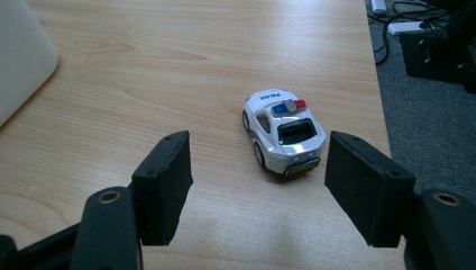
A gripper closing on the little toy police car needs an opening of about 4.1 cm.
